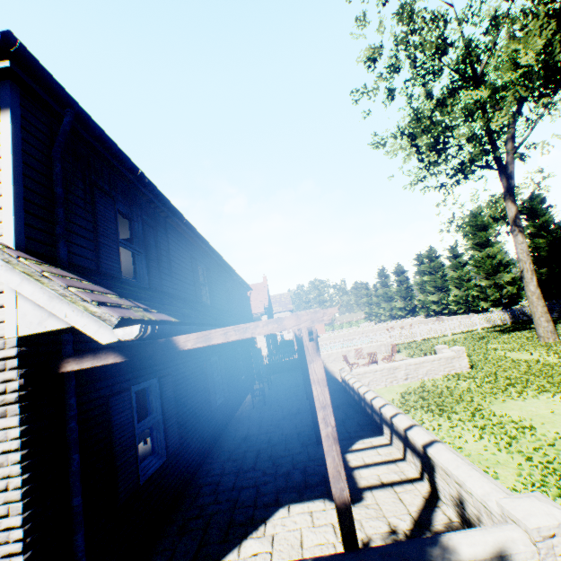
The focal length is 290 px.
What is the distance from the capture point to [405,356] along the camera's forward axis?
18.6 metres

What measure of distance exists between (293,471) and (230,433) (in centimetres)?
408

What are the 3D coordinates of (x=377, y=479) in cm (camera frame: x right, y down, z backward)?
(182, 376, -539)

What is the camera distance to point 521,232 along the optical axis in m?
16.0

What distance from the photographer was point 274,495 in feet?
17.9

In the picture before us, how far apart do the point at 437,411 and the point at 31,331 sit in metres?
9.67

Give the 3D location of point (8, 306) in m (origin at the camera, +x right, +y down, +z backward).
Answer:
(-2.99, 0.29, -3.14)

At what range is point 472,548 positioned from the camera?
2604mm

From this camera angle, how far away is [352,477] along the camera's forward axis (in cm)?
563

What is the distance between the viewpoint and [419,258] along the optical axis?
167 feet

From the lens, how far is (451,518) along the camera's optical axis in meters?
4.09

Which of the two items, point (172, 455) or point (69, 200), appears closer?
point (69, 200)

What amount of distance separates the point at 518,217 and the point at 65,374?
68.5ft

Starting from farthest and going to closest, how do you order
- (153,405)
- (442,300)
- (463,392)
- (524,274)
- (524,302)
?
(524,302) > (442,300) > (524,274) > (463,392) > (153,405)

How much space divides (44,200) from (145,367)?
10.9 feet

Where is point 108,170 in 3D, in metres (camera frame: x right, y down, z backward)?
(-3.36, -2.15, -5.60)

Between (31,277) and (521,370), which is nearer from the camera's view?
(31,277)

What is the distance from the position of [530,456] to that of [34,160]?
9.98 metres

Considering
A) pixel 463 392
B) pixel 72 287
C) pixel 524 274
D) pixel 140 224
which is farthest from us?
pixel 524 274

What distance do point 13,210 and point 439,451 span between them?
6.60 m

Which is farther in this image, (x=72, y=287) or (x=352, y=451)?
(x=352, y=451)

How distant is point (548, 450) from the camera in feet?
19.6

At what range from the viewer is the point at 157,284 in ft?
22.2
